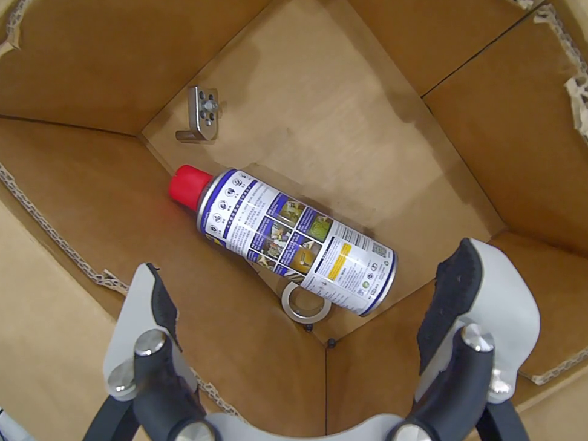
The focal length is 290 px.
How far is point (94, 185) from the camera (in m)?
0.18
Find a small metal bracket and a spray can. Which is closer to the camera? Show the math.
Small metal bracket: at (203, 115), depth ≈ 24.0 cm
Spray can: at (296, 242), depth ≈ 21.7 cm
Depths: 21.7 < 24.0
Closer: spray can
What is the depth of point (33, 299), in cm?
13.9
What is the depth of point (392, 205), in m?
0.27
